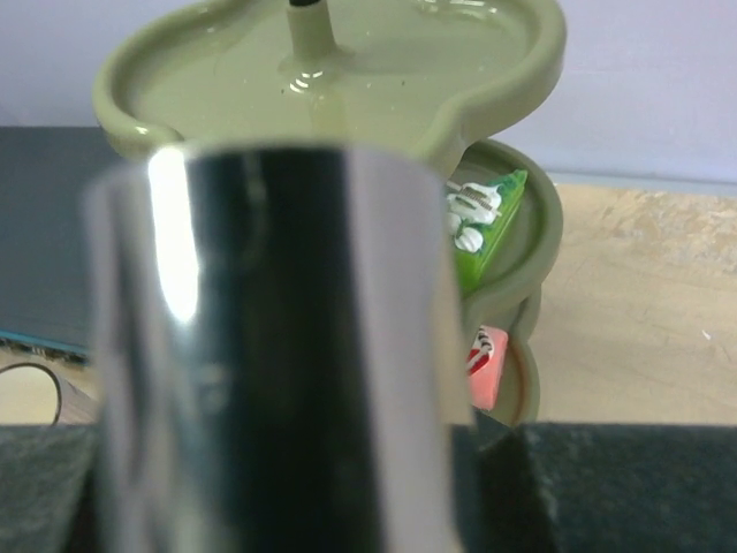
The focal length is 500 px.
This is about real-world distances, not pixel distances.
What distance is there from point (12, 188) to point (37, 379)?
0.338 metres

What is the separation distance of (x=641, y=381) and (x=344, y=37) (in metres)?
0.307

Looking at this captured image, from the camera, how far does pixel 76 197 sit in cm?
52.4

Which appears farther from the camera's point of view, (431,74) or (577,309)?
(577,309)

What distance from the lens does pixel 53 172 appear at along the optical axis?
560mm

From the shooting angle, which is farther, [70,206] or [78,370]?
[70,206]

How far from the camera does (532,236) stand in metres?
0.289

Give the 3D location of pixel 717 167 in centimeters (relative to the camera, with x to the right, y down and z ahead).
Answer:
(31.4, -9.8, 47.2)

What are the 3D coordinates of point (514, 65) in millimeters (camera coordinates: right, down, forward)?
(57, -83, 202)

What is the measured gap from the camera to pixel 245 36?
254 mm

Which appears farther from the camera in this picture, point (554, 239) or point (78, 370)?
point (78, 370)

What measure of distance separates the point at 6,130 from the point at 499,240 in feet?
2.241

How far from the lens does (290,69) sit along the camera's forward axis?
0.225 metres

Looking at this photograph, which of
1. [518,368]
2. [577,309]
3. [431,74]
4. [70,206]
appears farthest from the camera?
[70,206]

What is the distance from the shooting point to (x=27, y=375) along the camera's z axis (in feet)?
1.105

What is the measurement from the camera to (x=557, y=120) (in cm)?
48.0

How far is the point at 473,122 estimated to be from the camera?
0.182 metres

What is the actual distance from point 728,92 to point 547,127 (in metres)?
0.136

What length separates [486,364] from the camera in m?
0.333

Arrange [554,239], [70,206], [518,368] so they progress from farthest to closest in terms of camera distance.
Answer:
1. [70,206]
2. [518,368]
3. [554,239]

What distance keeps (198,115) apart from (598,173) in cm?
41.6

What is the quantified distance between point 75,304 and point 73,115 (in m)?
0.362

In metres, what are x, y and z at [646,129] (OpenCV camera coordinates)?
(0.247, -0.131, 0.465)
